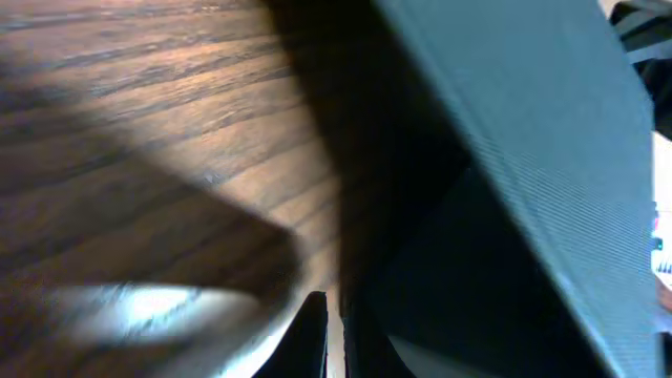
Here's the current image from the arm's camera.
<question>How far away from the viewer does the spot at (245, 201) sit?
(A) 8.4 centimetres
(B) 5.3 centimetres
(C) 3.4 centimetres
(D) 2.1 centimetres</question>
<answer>(A) 8.4 centimetres</answer>
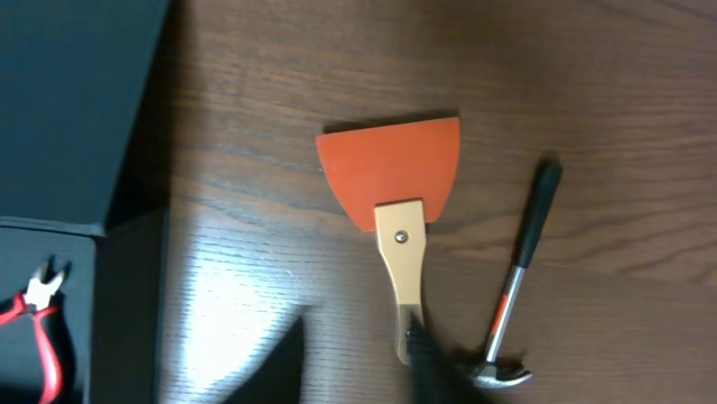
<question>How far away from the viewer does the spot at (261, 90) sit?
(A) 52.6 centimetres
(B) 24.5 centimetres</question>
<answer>(B) 24.5 centimetres</answer>
